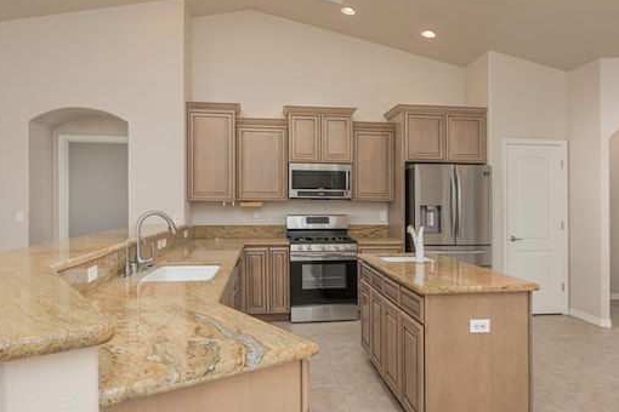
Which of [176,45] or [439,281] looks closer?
[439,281]

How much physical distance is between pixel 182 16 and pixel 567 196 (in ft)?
15.8

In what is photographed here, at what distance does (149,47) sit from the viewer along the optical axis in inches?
184

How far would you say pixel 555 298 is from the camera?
193 inches

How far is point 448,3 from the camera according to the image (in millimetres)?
4132

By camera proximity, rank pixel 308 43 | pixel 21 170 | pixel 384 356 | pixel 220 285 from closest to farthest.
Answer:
pixel 220 285 < pixel 384 356 < pixel 21 170 < pixel 308 43

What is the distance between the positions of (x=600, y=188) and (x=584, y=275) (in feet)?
3.27

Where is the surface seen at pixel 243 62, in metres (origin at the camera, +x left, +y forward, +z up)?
(0.82, 5.41, 1.80)

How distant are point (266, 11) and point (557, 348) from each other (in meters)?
4.91

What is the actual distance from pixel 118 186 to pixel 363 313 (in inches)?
181

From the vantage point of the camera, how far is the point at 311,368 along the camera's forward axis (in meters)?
3.37

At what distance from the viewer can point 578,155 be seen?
476 cm

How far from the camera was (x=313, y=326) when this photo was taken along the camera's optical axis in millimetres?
4671

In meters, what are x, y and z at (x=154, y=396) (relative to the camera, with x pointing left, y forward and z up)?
(0.36, 1.03, -0.45)

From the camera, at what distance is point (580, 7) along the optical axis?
3707mm

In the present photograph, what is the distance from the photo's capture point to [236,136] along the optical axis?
502cm

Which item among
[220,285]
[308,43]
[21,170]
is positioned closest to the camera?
[220,285]

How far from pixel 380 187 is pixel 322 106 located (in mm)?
1294

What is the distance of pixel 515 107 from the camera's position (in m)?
4.91

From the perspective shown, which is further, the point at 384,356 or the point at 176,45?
the point at 176,45

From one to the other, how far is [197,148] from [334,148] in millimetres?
1565

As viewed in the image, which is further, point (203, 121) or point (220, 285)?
point (203, 121)

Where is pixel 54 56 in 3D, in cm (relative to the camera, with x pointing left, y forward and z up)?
(264, 459, 156)
